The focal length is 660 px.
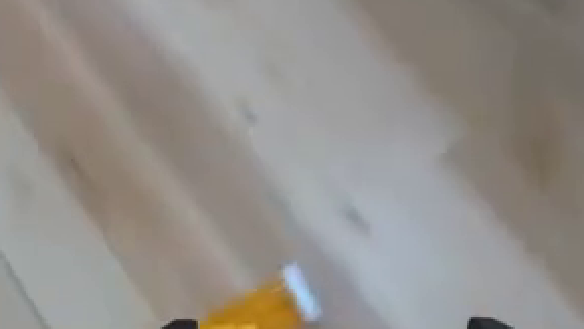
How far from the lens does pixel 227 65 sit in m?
0.35

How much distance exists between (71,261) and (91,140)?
63 mm

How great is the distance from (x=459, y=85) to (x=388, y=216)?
0.260 ft

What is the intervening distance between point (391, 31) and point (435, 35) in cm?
2.3

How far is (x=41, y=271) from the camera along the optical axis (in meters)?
0.31

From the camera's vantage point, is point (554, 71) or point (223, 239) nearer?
point (223, 239)

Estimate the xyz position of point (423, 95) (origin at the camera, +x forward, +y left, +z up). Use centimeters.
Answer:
(33.8, -6.6, 3.4)

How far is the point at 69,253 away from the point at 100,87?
89mm

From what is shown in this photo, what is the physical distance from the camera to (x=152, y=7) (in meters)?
0.36

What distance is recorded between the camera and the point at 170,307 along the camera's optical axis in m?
0.30

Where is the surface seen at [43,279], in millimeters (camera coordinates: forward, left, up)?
(307, 119, -55)

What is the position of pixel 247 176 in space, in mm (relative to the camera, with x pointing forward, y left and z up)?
(324, 22, -7)

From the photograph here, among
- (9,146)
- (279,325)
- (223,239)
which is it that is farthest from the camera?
(9,146)

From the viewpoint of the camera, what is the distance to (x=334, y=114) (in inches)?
13.19

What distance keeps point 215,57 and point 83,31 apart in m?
0.07

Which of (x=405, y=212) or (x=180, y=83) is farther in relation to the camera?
(x=180, y=83)

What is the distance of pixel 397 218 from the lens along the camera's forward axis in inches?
12.34

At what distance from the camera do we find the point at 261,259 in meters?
0.31

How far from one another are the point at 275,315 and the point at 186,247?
0.06 metres

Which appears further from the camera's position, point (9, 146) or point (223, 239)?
point (9, 146)

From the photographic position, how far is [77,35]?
357mm

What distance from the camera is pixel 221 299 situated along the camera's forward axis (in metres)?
0.30

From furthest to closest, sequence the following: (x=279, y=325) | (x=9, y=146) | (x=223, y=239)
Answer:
(x=9, y=146) → (x=223, y=239) → (x=279, y=325)
